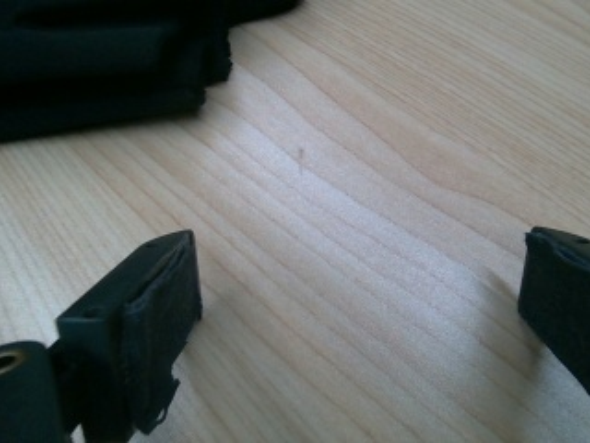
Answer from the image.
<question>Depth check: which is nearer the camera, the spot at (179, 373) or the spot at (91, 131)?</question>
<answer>the spot at (179, 373)</answer>
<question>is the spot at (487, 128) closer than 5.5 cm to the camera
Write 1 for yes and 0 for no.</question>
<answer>0</answer>
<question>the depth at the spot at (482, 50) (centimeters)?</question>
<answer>14.6 cm</answer>
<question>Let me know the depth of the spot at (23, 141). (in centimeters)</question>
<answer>13.6 cm</answer>
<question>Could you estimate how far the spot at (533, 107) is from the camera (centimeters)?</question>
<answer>13.1 cm</answer>
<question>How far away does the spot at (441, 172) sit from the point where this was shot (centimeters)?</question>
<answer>12.1 cm</answer>
